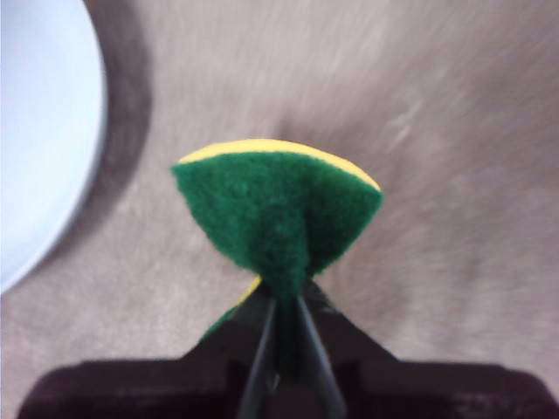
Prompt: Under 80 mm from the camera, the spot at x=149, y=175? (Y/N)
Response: N

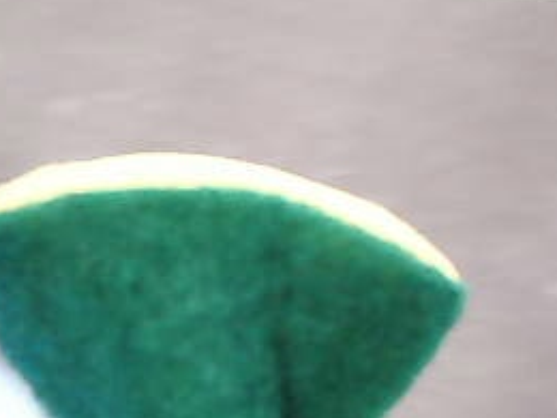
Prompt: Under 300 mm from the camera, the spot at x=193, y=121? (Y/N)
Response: N

